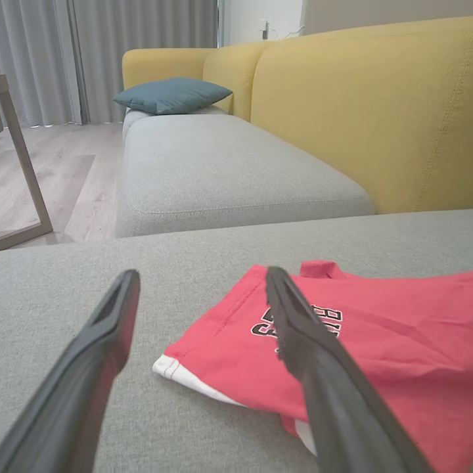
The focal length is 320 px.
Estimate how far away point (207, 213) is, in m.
0.636
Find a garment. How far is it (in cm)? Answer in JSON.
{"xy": [453, 339], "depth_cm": 20.1}
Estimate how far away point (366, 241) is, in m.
0.418
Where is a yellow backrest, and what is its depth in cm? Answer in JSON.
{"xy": [421, 102], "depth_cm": 61.4}
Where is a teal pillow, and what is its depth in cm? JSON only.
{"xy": [173, 96], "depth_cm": 159.6}
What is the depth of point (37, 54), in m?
3.063
